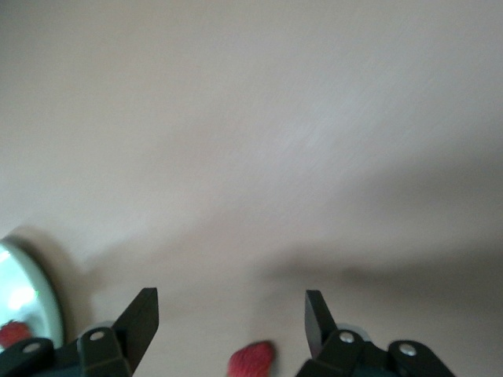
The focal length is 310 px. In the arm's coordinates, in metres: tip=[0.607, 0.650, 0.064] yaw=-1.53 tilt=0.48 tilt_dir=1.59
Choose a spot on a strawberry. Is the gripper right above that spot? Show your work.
Strawberry: at (250, 361)
Where the gripper would land: (280, 261)
Error right in the image ≈ -0.020 m
Error up in the image ≈ -0.080 m
Image right, in the arm's axes = (cos(yaw), sin(yaw)) = (cos(-1.53), sin(-1.53)) = (0.041, -0.999)
Image up, in the arm's axes = (-sin(yaw), cos(yaw)) = (0.999, 0.041)
Move = error right × image right + error up × image up = -0.020 × (0.041, -0.999) + (-0.080) × (0.999, 0.041) = (-0.081, 0.017) m
Goal = tip + move = (0.607, 0.650) + (-0.081, 0.017) = (0.526, 0.667) m
Length of the move = √((-0.081)² + 0.017²) = 0.083 m
Lined up (within 0.02 m)? 0.083 ≥ 0.02, so no
